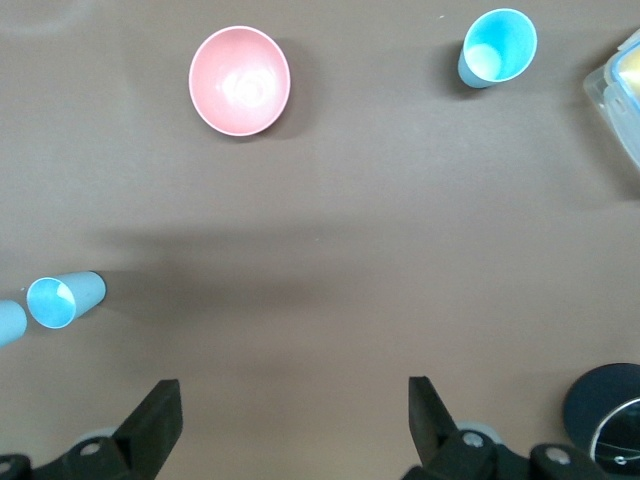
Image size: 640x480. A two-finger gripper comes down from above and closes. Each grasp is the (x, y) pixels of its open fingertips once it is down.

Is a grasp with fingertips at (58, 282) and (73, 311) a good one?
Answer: No

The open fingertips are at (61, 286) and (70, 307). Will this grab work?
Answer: No

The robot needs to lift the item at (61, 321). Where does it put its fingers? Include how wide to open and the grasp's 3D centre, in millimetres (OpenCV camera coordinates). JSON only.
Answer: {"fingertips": [[52, 269], [79, 324]], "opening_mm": 90, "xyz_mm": [-381, 82, 570]}

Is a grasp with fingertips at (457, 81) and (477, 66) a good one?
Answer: Yes

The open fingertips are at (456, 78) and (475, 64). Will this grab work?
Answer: Yes

